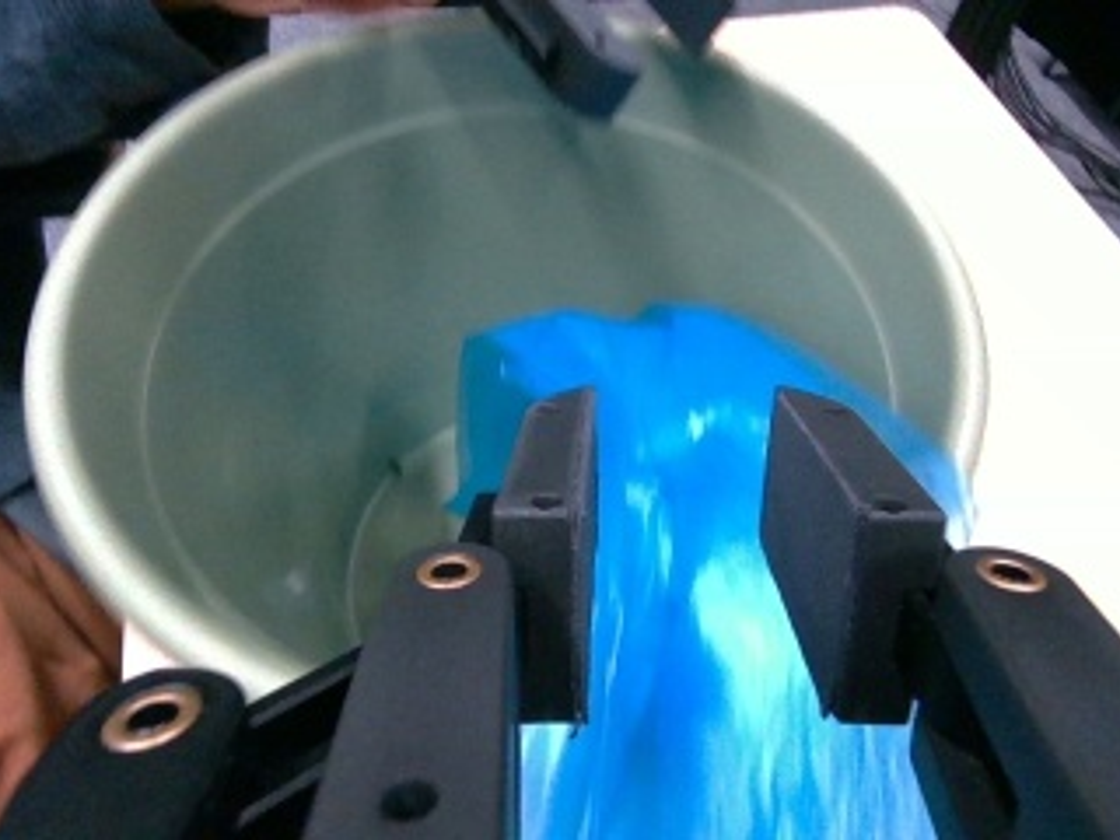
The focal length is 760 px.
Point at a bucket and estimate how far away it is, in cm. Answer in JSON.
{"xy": [369, 204], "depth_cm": 25.9}
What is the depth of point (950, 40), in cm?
145.2
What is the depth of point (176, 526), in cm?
17.8
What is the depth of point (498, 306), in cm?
31.6
